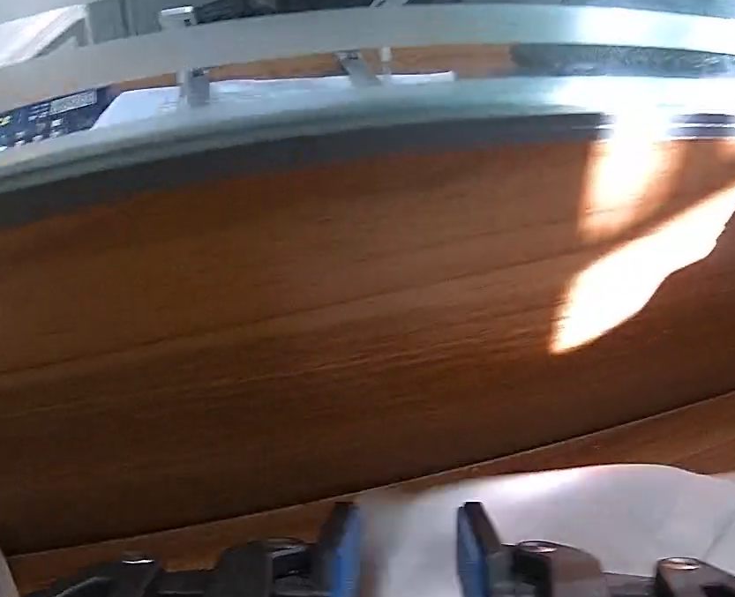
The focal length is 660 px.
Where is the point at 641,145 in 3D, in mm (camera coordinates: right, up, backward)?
(76, 44, -174)

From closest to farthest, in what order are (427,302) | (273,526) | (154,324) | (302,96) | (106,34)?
(106,34) → (302,96) → (154,324) → (427,302) → (273,526)

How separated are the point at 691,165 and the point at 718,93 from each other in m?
0.024

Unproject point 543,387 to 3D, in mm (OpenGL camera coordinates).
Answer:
(61, -31, -225)

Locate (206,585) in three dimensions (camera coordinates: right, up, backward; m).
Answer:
(-0.023, -0.040, -0.085)

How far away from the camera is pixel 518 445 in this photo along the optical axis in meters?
0.242

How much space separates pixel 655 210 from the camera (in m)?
0.191

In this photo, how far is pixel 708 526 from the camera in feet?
0.641

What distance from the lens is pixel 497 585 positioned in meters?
0.092

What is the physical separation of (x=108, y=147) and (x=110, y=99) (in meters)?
0.011

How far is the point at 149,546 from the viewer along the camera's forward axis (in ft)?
0.685

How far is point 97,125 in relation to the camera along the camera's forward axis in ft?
0.447

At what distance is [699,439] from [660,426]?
0.018 m

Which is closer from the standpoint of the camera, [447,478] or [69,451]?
[69,451]

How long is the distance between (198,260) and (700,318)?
181 millimetres

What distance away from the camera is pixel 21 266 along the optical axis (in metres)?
0.144

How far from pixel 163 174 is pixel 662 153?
0.447 feet

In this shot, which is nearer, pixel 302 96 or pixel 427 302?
pixel 302 96

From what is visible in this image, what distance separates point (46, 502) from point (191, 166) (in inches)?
4.83

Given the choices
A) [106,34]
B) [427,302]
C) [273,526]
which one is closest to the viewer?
[106,34]

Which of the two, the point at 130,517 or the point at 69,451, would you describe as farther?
the point at 130,517

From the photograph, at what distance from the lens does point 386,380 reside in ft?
0.658

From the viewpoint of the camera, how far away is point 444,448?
0.749ft
